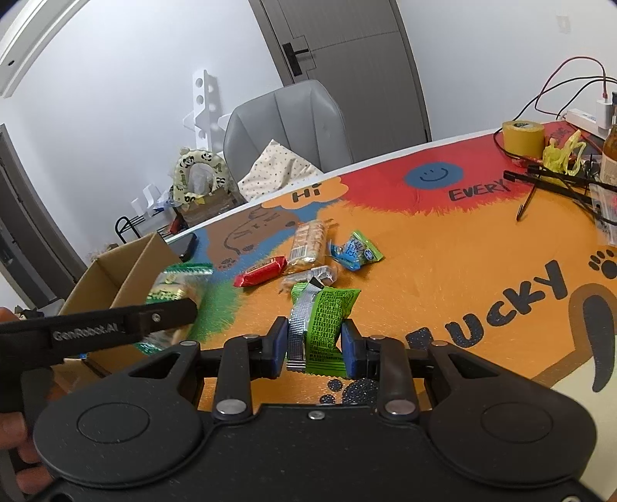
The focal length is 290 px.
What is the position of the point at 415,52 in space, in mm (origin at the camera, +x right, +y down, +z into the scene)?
(615, -1268, 1405)

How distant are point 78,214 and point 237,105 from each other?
1778 millimetres

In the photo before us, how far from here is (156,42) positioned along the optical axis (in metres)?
1.27

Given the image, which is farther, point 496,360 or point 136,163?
point 136,163

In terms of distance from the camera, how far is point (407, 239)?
0.31 metres

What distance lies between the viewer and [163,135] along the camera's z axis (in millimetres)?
1669

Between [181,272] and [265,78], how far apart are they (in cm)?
175.9

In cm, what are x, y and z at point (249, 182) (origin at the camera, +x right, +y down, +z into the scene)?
(-24.0, -25.8, 98.6)

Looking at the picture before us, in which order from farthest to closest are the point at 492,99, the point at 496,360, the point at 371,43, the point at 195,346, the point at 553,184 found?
the point at 371,43, the point at 492,99, the point at 553,184, the point at 496,360, the point at 195,346

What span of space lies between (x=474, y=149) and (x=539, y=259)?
289 mm

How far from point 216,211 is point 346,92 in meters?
1.12

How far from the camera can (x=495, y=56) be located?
0.71 meters

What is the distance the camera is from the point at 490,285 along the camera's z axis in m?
0.23

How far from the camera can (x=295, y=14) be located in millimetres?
1293

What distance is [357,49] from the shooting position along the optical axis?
145.1 centimetres

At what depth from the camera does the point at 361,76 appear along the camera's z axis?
61.71 inches

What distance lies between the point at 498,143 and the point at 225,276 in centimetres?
51.6

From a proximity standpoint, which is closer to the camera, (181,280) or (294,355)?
(294,355)

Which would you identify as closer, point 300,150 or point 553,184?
point 553,184

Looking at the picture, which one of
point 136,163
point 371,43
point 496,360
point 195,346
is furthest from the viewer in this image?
point 136,163

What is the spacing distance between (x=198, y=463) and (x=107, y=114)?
2339mm

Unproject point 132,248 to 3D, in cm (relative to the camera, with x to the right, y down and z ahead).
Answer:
(-25.7, -1.0, 34.3)

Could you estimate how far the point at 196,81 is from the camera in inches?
57.28
